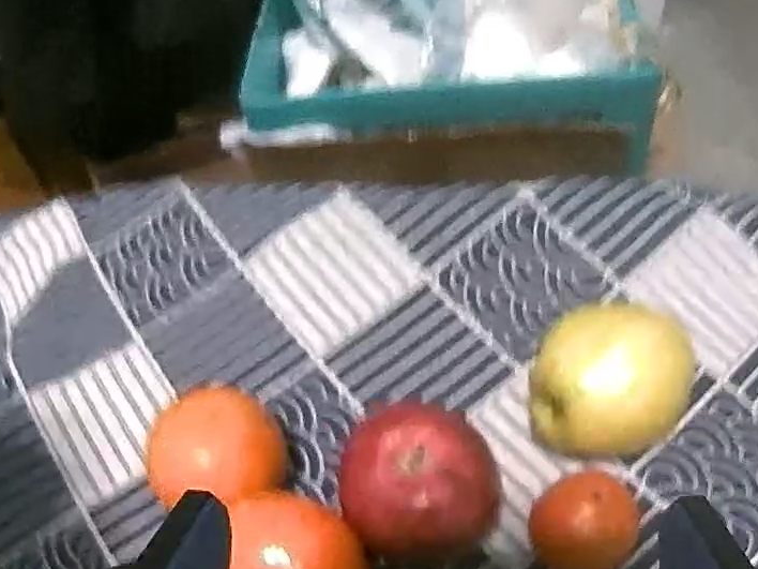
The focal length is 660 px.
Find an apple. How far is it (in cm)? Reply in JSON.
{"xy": [421, 488], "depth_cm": 24.6}
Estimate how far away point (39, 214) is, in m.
0.385
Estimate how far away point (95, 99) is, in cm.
61.6
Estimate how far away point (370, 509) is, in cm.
25.0
